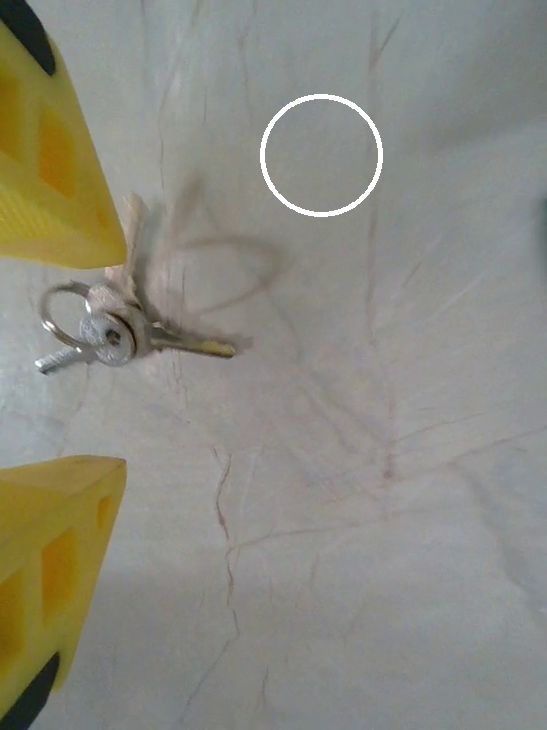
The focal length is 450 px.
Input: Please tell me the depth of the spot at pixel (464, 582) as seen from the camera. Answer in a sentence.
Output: The distance from the camera to the spot at pixel (464, 582) comes out to 5in.
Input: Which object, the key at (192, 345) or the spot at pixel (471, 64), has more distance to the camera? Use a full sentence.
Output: Depth comparison of the key at (192, 345) and the spot at pixel (471, 64): the farther is the key at (192, 345).
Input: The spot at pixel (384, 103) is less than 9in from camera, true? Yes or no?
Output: Yes.
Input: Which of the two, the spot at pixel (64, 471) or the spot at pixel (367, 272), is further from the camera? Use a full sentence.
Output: Between the spot at pixel (64, 471) and the spot at pixel (367, 272), the one lying at greater depth is the spot at pixel (367, 272).
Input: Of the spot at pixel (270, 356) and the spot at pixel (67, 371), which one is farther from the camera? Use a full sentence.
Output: Between the spot at pixel (67, 371) and the spot at pixel (270, 356), the one lying at greater depth is the spot at pixel (67, 371).
